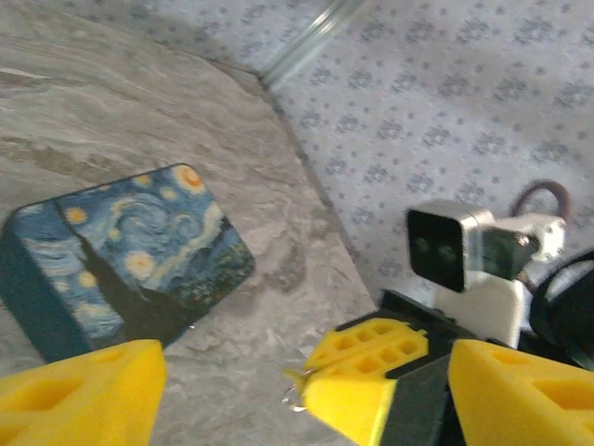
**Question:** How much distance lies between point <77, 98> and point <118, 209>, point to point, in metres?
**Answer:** 0.194 metres

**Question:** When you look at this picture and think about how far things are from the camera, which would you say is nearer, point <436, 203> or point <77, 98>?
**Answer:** point <436, 203>

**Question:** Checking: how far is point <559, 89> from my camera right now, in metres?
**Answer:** 0.544 metres

